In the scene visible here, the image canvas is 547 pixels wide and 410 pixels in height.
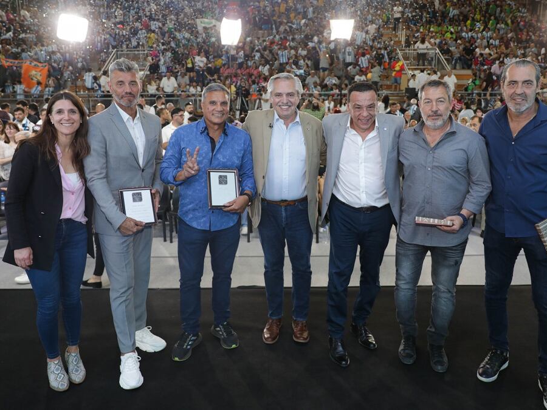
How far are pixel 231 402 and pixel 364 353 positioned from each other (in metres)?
0.98

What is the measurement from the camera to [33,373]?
9.83 ft

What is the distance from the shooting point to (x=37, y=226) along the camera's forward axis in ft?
8.54

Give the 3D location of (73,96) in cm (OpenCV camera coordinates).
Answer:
(-111, -60, 270)

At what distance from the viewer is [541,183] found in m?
2.61

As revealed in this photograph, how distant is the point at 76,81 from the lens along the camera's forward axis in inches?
653

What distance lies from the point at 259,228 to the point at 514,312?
85.1 inches

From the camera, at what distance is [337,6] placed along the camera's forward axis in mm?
22521

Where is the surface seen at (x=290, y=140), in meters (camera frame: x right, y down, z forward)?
(0.11, -0.42, 3.13)

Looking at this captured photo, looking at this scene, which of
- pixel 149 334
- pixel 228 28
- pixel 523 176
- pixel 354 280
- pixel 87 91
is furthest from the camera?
pixel 87 91

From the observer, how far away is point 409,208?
2.92 meters

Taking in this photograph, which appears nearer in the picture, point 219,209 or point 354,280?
point 219,209

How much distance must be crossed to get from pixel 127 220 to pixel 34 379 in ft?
3.80

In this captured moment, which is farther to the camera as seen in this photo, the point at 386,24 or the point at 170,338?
the point at 386,24

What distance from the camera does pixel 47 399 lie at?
274cm

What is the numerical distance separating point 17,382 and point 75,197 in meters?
1.19

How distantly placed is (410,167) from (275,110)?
95cm

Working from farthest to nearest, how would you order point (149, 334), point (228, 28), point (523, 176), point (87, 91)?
point (87, 91) → point (228, 28) → point (149, 334) → point (523, 176)

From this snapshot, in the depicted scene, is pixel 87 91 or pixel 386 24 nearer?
pixel 87 91

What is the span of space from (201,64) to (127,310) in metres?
14.8

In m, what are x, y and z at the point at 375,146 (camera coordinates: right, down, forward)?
(0.64, -0.37, 2.99)

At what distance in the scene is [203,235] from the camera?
308cm

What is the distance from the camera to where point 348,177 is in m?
3.03
